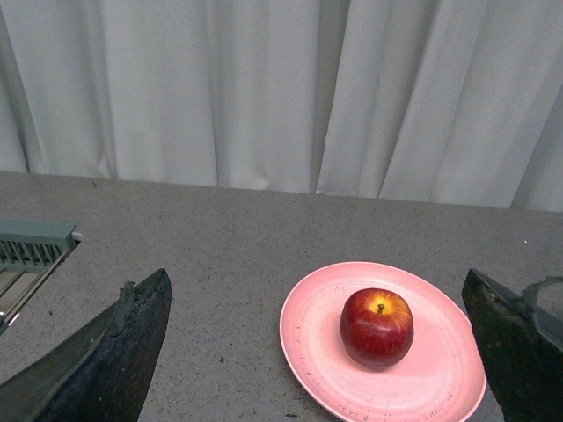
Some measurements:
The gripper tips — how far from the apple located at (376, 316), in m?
0.281
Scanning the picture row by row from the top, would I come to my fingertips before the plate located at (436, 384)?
yes
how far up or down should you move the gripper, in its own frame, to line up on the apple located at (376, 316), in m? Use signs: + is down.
0.200
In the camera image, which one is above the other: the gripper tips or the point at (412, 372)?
the gripper tips
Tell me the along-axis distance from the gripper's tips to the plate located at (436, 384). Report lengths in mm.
151
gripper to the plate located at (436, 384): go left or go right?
right
